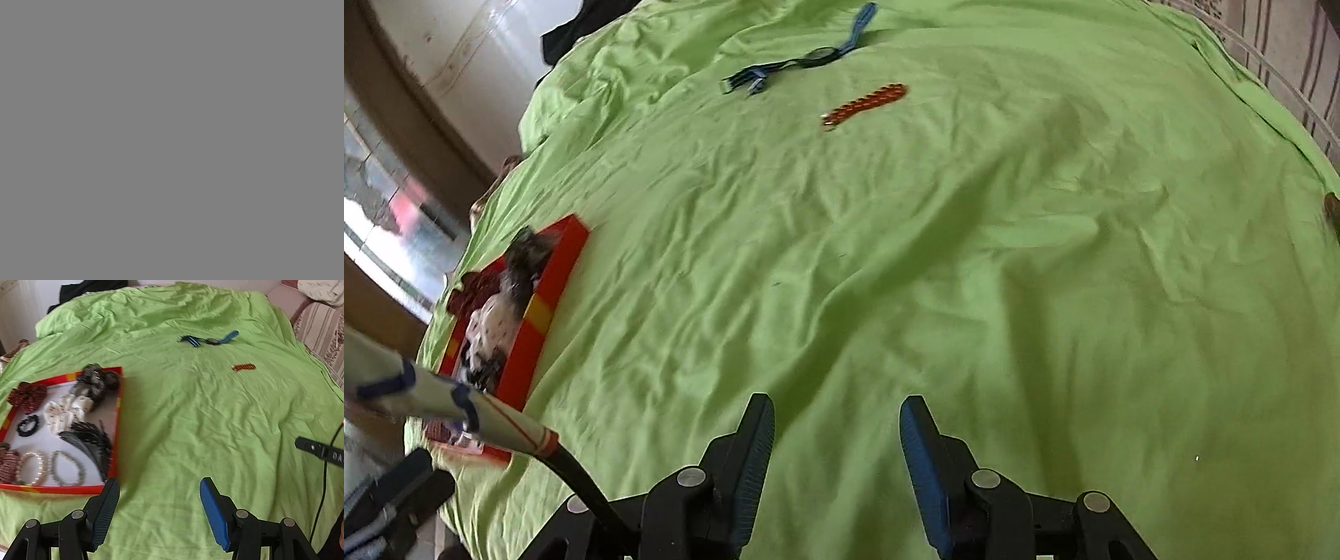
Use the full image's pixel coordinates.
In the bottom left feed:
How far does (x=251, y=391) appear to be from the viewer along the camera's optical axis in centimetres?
34.6

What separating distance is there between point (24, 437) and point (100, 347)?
0.369m

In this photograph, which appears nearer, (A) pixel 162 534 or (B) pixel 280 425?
(A) pixel 162 534

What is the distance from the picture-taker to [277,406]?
1.039 feet

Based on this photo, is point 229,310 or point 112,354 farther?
point 229,310

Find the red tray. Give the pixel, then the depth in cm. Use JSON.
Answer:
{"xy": [52, 489], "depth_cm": 15.7}

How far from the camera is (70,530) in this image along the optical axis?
0.053 metres

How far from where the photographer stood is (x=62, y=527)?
0.053 meters

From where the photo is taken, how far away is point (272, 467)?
199 millimetres

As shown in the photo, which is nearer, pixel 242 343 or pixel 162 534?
pixel 162 534

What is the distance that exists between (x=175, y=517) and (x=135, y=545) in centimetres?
5.6

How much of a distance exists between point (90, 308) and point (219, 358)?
1.806 ft

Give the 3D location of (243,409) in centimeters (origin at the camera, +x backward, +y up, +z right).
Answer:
(-30.2, 2.2, 13.5)

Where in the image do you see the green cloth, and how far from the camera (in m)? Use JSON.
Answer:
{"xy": [189, 423], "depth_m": 0.271}

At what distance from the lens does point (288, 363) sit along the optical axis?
44.4 cm

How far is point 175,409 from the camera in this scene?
292mm

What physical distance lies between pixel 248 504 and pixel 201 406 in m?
0.185

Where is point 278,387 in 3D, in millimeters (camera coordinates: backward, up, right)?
(-362, 89, 272)

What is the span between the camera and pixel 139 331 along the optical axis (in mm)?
529
